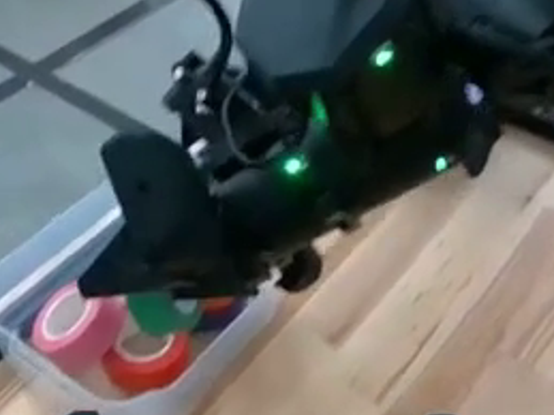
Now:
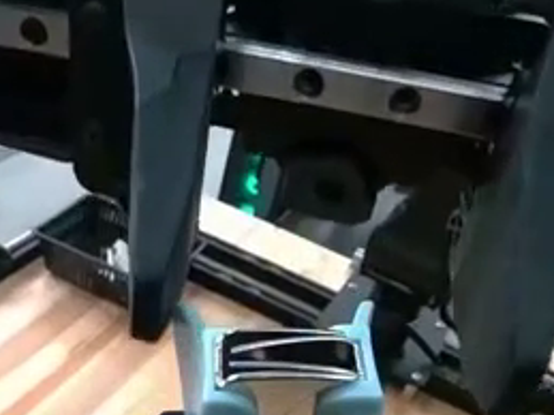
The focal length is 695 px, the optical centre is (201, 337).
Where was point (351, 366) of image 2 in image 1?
moved
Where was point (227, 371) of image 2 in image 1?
moved
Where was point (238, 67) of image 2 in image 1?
out of view
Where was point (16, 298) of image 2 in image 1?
hidden
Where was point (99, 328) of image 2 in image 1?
hidden
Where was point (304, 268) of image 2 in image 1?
out of view
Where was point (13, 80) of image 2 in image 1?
out of view
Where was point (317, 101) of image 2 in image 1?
out of view
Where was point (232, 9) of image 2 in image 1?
out of view
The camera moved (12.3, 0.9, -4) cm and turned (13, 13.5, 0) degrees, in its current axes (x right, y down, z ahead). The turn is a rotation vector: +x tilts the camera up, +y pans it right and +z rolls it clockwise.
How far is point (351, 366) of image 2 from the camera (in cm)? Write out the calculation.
Same point in image 1: it moved, so can't triangulate
Estimated depth ~ 8.8 cm
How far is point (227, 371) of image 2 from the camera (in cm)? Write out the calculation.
Same point in image 1: it moved, so can't triangulate
Estimated depth ~ 8.7 cm
